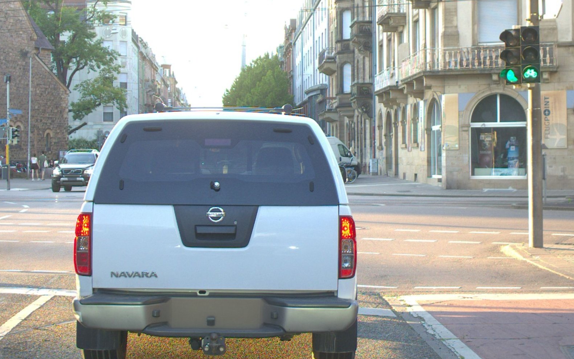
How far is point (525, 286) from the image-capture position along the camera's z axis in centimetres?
1343

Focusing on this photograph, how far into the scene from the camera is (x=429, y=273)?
15.0 metres

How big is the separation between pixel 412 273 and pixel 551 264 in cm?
208

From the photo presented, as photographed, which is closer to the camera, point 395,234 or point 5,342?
point 5,342

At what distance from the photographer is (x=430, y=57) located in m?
50.2

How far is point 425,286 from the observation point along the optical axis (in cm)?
1375

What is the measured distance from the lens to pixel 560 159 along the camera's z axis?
4800 centimetres

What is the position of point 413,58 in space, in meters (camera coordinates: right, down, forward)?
(6.02, -5.75, 59.37)

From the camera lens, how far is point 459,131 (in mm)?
49463

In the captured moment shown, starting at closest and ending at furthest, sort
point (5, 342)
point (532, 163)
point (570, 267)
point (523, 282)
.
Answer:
point (5, 342) → point (523, 282) → point (570, 267) → point (532, 163)

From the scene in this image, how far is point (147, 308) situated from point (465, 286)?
6.96m

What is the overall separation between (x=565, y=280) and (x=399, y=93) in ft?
160

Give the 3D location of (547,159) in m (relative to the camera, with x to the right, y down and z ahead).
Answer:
(10.08, -0.76, 48.24)

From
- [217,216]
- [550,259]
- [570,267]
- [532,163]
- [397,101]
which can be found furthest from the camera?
[397,101]

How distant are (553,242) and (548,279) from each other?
5.39 metres

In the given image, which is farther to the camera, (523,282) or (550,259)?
(550,259)

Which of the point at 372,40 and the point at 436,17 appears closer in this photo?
the point at 436,17

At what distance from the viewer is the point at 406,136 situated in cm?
6450

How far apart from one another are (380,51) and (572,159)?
29221 mm

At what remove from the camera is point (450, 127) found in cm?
5025

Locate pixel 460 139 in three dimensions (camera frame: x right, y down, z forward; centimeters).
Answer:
(690, -158, 4947)

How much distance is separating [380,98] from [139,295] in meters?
66.5

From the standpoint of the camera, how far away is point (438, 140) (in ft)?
178
